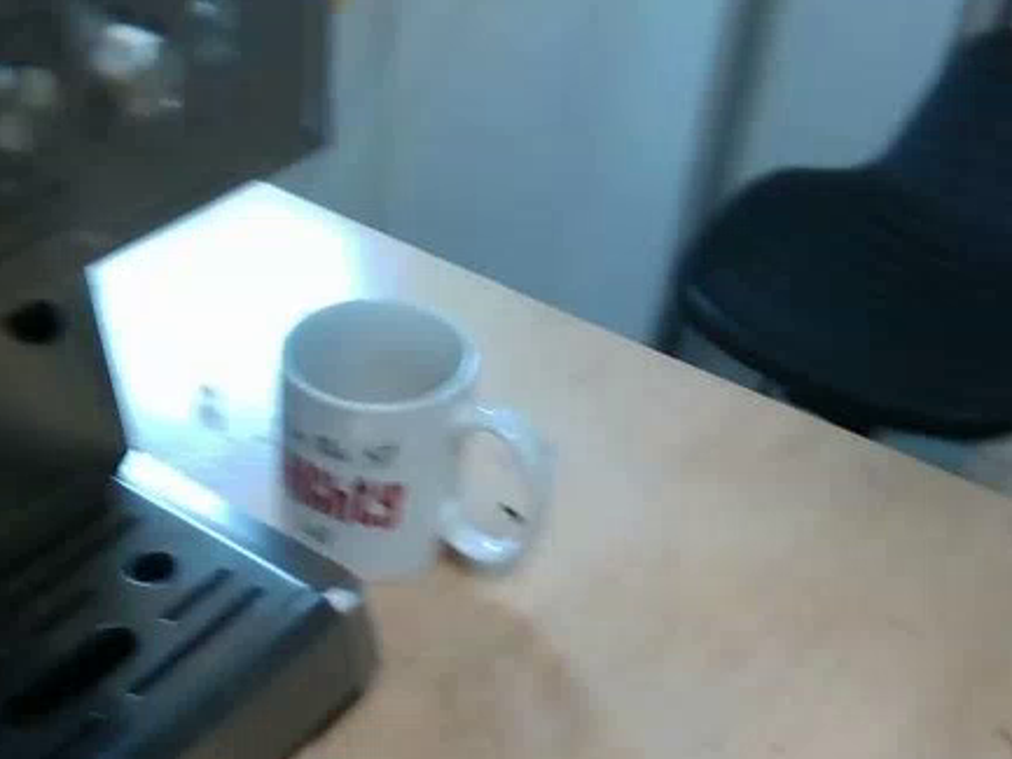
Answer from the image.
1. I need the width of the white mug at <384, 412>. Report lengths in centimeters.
10.1 cm
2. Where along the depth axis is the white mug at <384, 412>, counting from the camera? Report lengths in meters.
0.538 m
